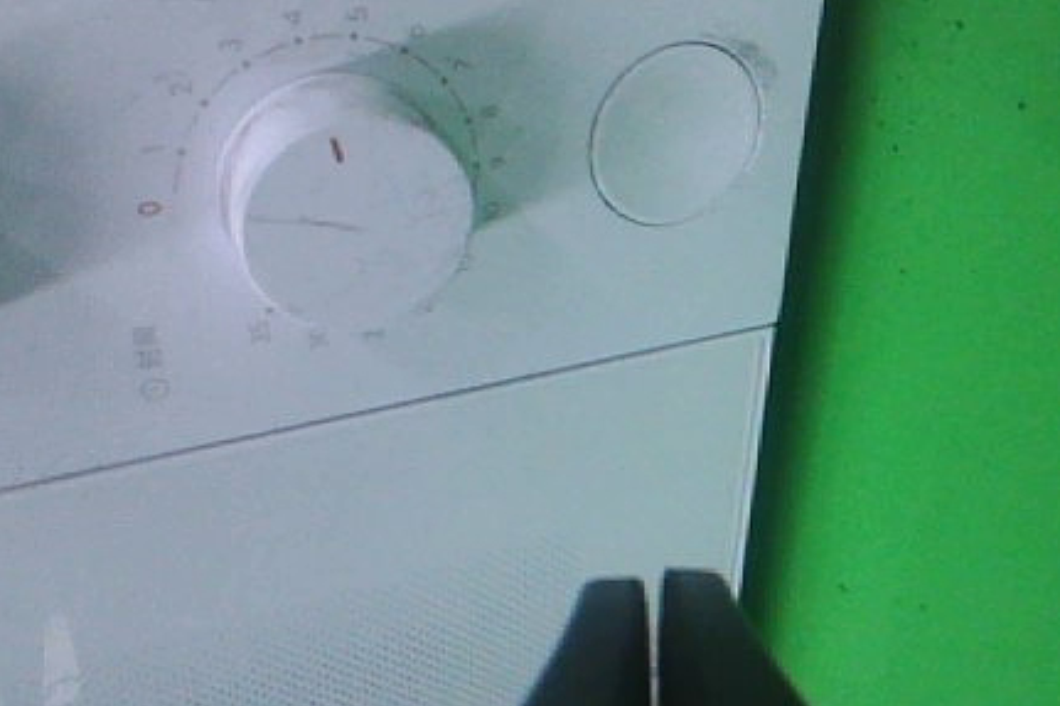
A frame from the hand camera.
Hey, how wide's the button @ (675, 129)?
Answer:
3.4 cm
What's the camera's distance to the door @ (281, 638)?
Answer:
24.3 cm
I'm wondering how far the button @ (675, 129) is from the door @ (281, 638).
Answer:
12.5 cm
